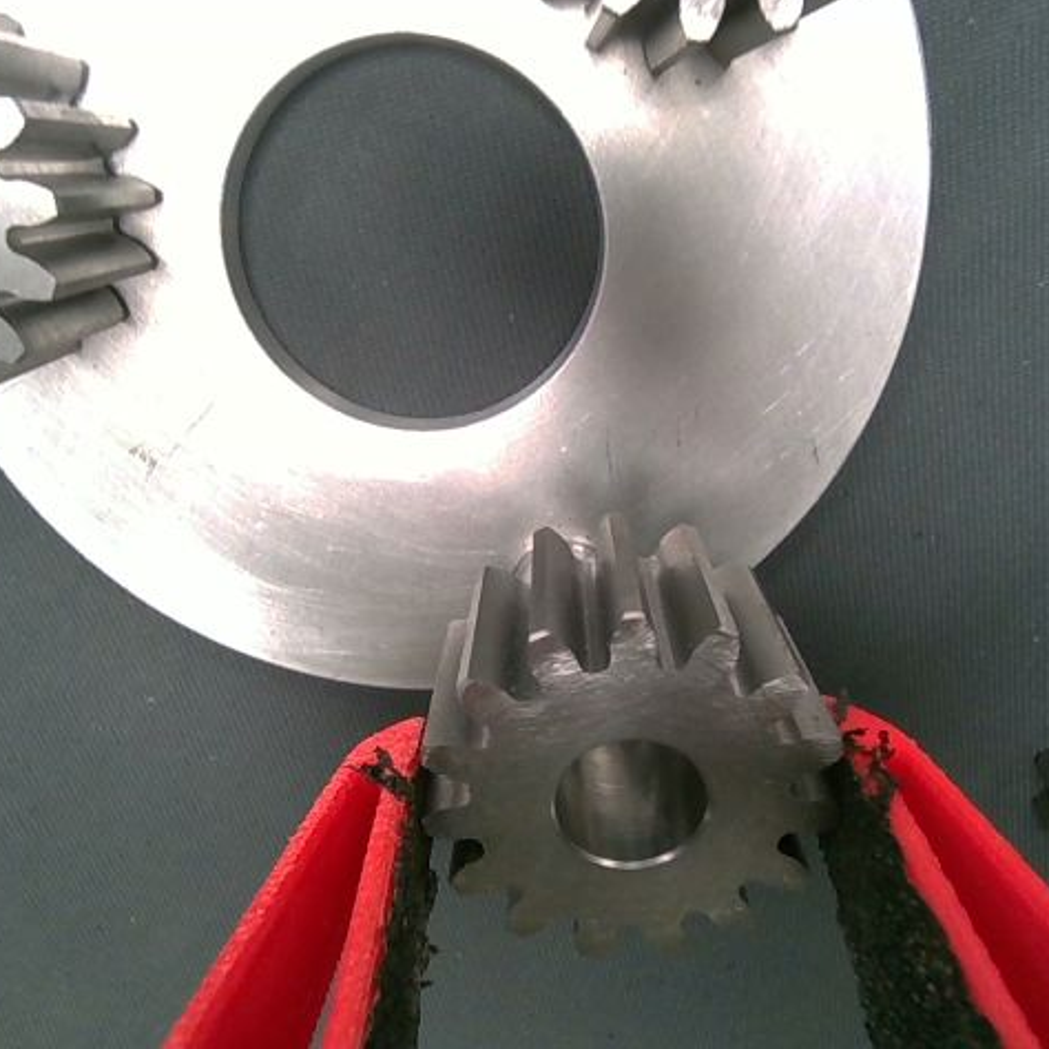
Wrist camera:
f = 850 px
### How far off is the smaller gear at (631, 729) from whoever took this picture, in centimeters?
It's 7.9 cm away.

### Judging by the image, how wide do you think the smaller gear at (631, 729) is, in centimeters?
The smaller gear at (631, 729): about 3.9 cm.

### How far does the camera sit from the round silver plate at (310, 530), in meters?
Close to 0.127 m.

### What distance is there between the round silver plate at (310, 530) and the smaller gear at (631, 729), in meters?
About 0.067 m.

